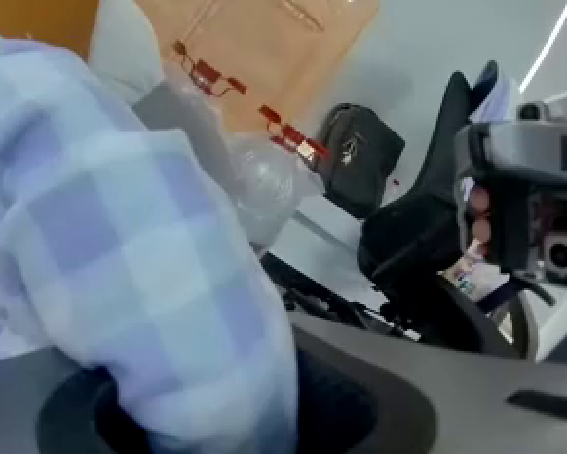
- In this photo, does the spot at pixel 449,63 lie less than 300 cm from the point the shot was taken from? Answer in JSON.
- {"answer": true}
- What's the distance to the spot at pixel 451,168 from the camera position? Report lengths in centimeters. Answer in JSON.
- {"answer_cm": 82.0}
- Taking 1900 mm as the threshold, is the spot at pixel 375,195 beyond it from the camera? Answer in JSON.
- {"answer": false}
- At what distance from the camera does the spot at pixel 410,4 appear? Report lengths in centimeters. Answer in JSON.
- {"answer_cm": 97.3}
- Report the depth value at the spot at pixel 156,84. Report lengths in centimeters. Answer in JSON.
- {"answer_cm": 39.9}
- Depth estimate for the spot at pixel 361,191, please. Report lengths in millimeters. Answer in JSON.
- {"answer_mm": 1128}
